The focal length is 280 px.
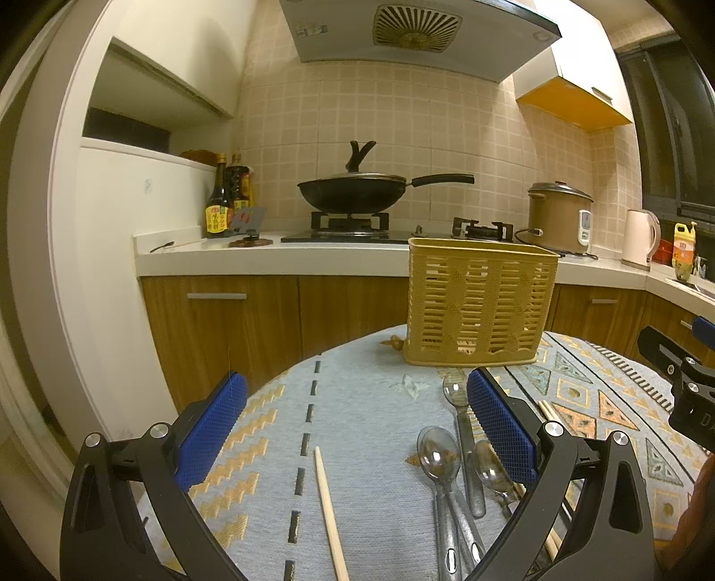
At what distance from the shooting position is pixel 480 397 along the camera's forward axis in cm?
9.6

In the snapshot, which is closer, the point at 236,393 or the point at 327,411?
the point at 236,393

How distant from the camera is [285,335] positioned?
53.6 centimetres

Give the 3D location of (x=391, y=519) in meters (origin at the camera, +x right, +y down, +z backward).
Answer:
(0.022, 0.146, -0.135)

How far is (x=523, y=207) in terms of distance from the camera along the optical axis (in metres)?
1.021

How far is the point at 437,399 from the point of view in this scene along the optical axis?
0.258 m

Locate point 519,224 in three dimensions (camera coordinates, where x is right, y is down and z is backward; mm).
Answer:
(716, -320, -1042)

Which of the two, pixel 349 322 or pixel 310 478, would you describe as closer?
pixel 310 478

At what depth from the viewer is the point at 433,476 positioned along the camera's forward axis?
0.543 ft

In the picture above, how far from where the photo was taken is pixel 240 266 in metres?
0.481

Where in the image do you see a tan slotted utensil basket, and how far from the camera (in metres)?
[478,304], 0.286 metres

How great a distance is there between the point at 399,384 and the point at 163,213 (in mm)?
693

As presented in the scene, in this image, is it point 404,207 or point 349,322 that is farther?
point 404,207

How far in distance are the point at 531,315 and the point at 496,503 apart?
22.3 cm

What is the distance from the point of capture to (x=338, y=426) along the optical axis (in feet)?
0.741

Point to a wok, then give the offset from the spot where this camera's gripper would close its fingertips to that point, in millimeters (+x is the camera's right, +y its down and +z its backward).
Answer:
(353,192), offset (-11, -291, -515)

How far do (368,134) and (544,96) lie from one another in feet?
2.702

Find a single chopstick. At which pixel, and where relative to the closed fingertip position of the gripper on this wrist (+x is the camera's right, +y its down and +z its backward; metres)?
(330, 509), offset (-0.018, 0.108, -0.012)

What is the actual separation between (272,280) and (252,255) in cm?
6.0

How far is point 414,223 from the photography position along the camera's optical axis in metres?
1.040

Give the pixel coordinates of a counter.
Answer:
(277, 257)
